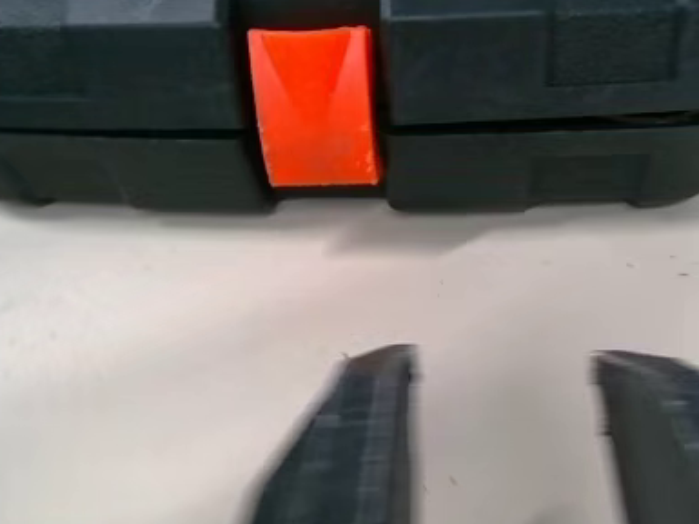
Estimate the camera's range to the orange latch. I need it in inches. 6.7 inches
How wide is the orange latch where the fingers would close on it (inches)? 1.1 inches
